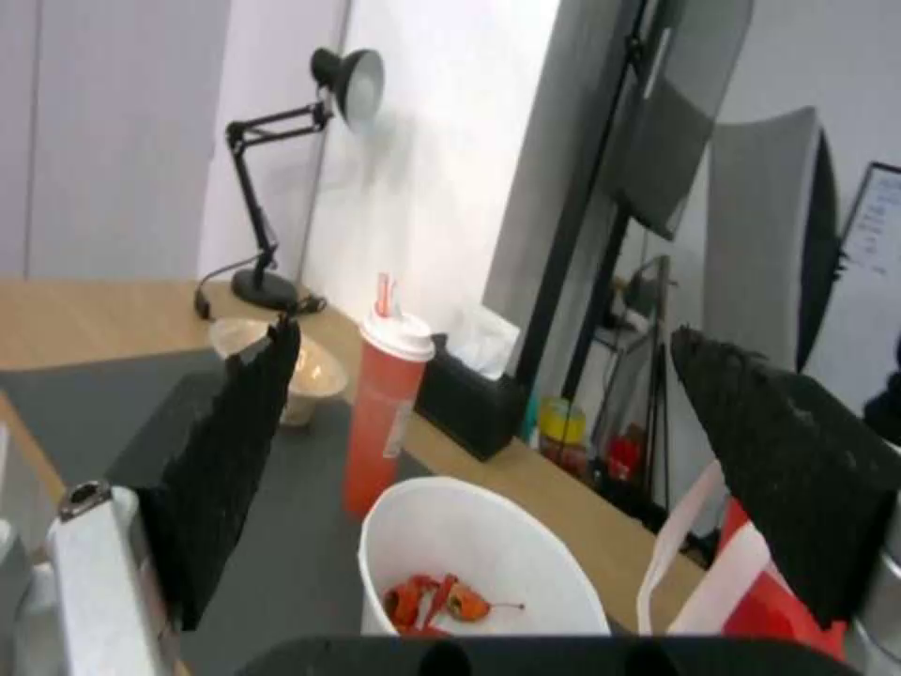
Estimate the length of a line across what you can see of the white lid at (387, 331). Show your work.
True span ≈ 8.4 cm
Edges: (361, 324), (433, 344)
Span in the image = √((433 − 361)² + (344 − 324)²) = 75 px
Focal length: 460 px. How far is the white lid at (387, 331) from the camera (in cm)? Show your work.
Depth = focal length × true span / span in the image = 460 × 8.4 / 75 = 51.5 cm
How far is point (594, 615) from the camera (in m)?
0.423
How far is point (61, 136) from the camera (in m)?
1.046
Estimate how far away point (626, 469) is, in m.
2.733
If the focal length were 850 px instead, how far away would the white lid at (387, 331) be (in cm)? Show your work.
Depth = focal length × true span / span in the image = 850 × 8.4 / 75 = 95.2 cm
